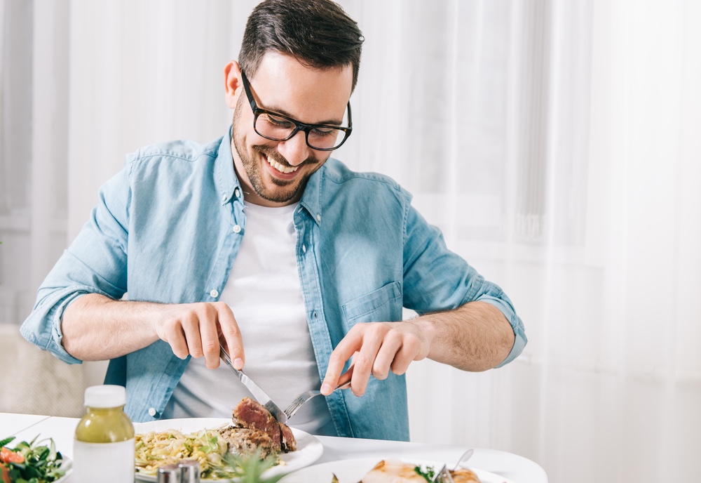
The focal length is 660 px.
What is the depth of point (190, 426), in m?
1.070
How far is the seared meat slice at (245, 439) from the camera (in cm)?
98.3
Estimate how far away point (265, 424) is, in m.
1.029
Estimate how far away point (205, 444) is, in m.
0.989
